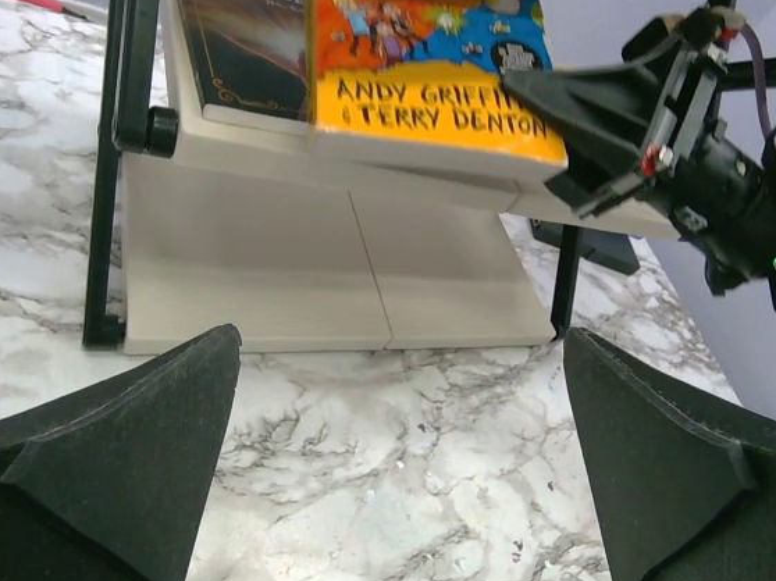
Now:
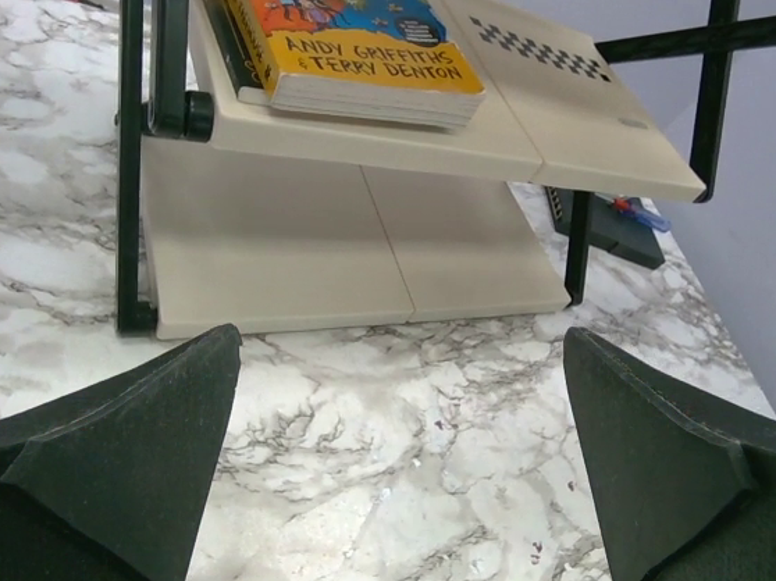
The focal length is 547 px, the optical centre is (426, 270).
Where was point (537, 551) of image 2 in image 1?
[518, 549]
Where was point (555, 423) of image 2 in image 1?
[535, 424]
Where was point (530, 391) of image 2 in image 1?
[510, 394]
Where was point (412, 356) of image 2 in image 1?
[395, 361]
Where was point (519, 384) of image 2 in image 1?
[499, 387]
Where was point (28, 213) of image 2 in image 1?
[13, 222]
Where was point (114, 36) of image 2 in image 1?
[99, 47]
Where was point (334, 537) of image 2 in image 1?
[320, 538]
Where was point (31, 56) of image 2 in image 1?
[14, 66]
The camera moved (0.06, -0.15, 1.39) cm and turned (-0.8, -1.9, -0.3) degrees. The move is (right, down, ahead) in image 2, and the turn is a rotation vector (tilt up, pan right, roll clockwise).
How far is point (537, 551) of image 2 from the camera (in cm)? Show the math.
Match in image 1: (518, 549)
Lens distortion: small
Without the rotation = (518, 549) rotated by (0.8, 1.9, 0.3) degrees = (535, 542)
Shift in y = 542 - 551 = -9 px, too small to triangulate
Depth by eye: about 47.7 cm
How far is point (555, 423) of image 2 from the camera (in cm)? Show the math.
Match in image 1: (535, 424)
Lens distortion: small
Without the rotation = (535, 424) rotated by (0.8, 1.9, 0.3) degrees = (553, 417)
Shift in y = 417 - 423 = -6 px, too small to triangulate
Depth by eye: about 57.5 cm
